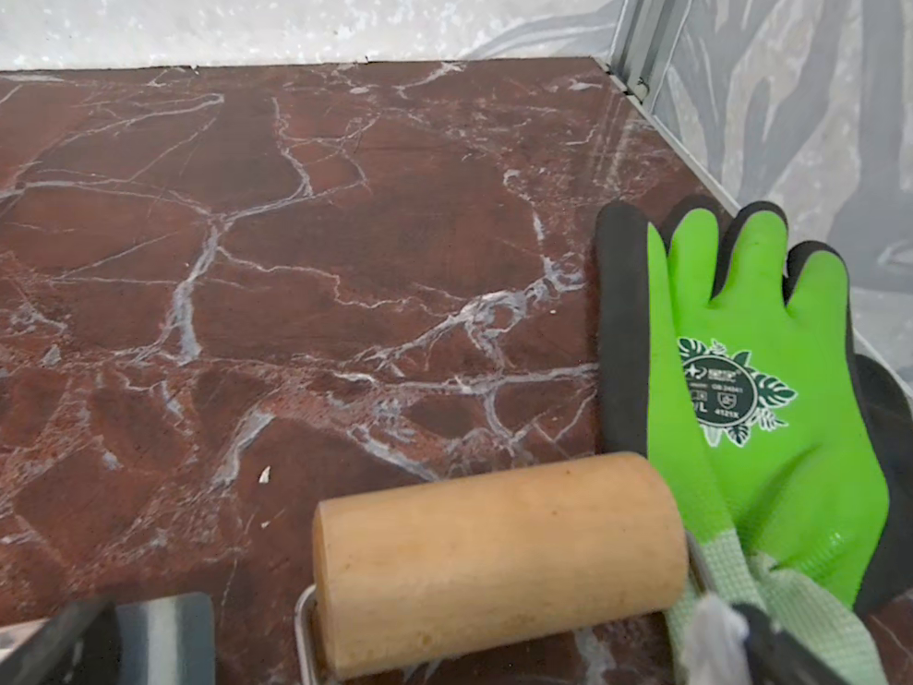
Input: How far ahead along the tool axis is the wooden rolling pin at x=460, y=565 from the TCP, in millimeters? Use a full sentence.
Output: The forward distance from the fingertips along the gripper's pointing direction to the wooden rolling pin at x=460, y=565 is 43 mm.
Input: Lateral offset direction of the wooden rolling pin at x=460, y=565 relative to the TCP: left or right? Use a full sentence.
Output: The lateral correction needed for the wooden rolling pin at x=460, y=565 is to the right.
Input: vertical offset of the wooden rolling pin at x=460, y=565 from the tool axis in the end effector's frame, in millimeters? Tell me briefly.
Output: It's 39 mm down.
